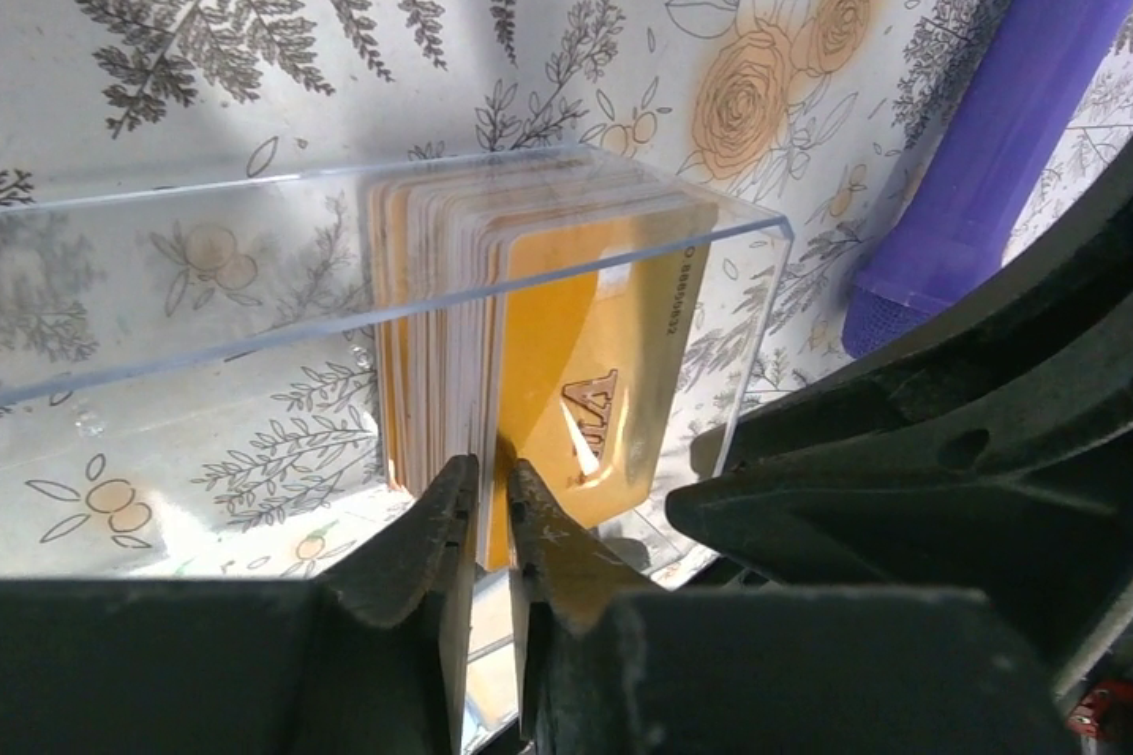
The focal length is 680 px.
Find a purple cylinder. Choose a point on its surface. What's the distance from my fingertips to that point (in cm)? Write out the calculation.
Where the fingertips would meet: at (489, 469), depth ≈ 14.9 cm
Purple cylinder: at (941, 253), depth ≈ 24.8 cm
Forward = object depth - fingertip depth = 24.8 - 14.9 = 9.9 cm
Right of the fingertips ≈ 16.5 cm
Down from the fingertips ≈ -6.7 cm
Distance = √(forward² + right² + down²) = √(9.9² + 16.5² + (-6.7)²) = 20.4 cm
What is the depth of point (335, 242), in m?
0.151
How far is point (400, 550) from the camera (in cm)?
9.1
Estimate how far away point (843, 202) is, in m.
0.252
